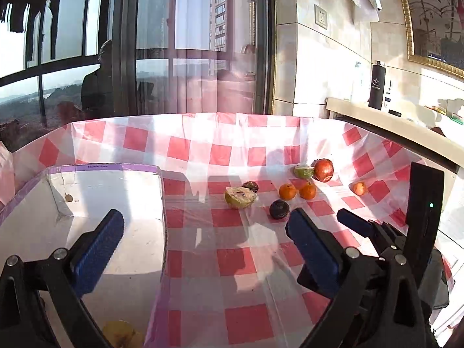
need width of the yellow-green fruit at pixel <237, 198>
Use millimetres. About 66mm.
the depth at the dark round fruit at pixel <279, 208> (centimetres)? About 38.1cm.
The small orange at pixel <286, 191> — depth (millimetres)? About 436mm.
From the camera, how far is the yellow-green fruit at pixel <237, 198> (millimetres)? About 397mm.
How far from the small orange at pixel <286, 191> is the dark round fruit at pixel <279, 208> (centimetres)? About 7.1cm.
